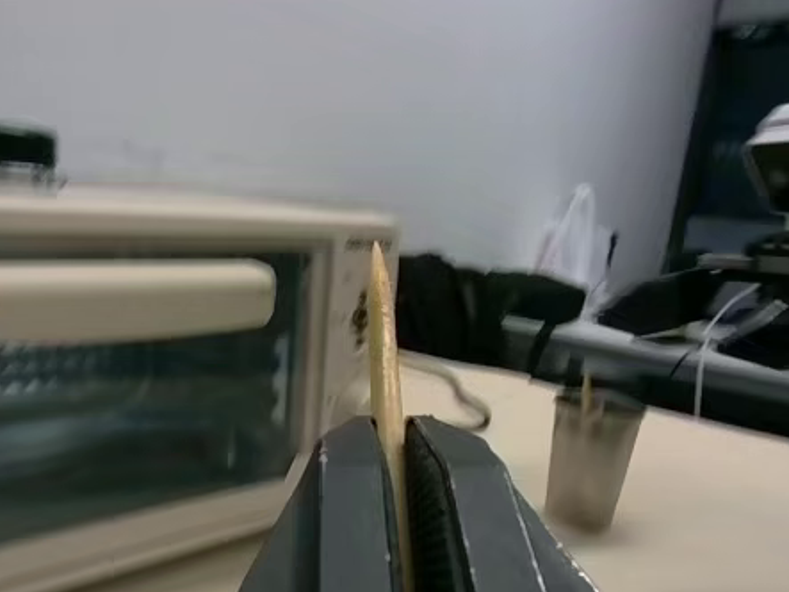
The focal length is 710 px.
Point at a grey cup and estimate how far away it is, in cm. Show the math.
Position in the image: (595, 459)
Opposite edges: (564, 525), (605, 390)
Apparent size = √((605 − 564)² + (525 − 390)²) = 141 px
Physical size ≈ 9.8 cm
Depth = focal length × physical size / apparent size = 710 × 9.8 / 141 = 49.3 cm
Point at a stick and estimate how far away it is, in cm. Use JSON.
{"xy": [383, 345], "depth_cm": 11.0}
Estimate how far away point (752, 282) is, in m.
0.335
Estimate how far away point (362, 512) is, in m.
0.070
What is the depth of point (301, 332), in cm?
38.3
